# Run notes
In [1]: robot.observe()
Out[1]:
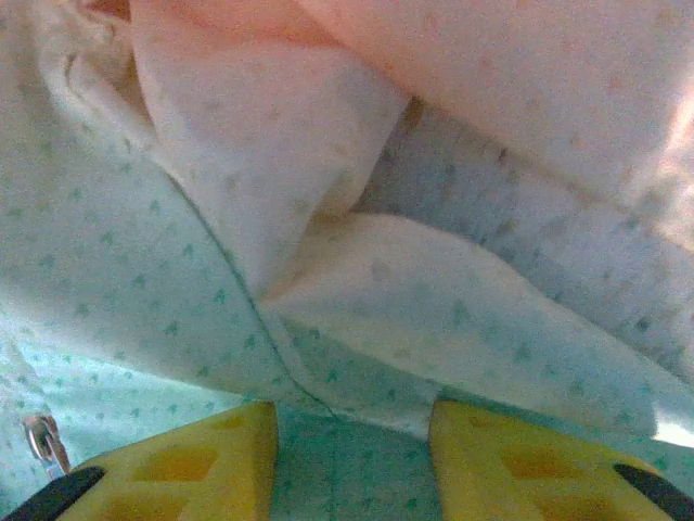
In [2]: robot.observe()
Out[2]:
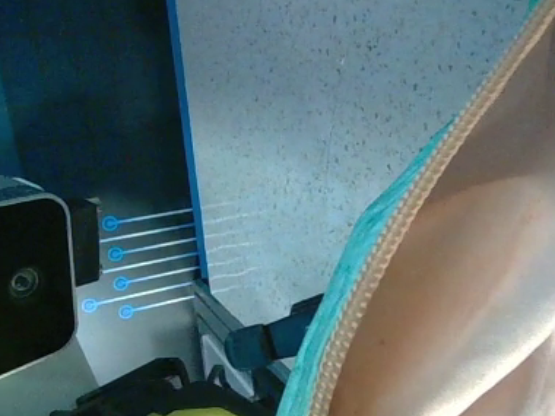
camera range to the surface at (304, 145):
0.369 metres.
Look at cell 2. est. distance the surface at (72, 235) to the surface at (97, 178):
0.529 metres.
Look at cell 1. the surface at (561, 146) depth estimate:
0.068 metres.
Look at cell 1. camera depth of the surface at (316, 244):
0.076 metres.
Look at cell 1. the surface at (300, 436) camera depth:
0.091 metres.
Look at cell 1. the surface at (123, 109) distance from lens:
0.074 metres.
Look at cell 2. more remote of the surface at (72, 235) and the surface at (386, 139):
The surface at (386, 139).
